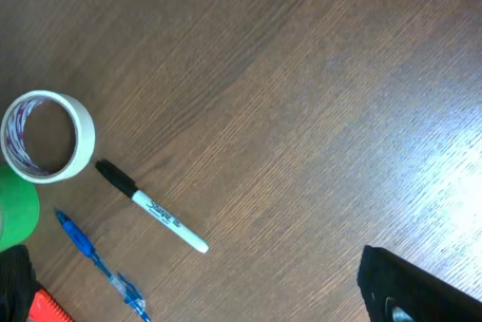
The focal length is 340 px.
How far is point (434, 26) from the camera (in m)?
0.285
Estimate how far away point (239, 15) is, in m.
0.315
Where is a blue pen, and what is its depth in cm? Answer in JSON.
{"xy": [133, 298], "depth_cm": 33.9}
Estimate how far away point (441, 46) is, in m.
0.284
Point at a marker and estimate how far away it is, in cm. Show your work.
Position in the image: (116, 176)
Endpoints: (97, 162), (207, 248)
Apparent size = sqrt((207 - 97)**2 + (248 - 162)**2) = 140 px
Real size ~ 13.7 cm
Depth = focal length * real size / apparent size = 340 * 13.7 / 140 = 33.3 cm
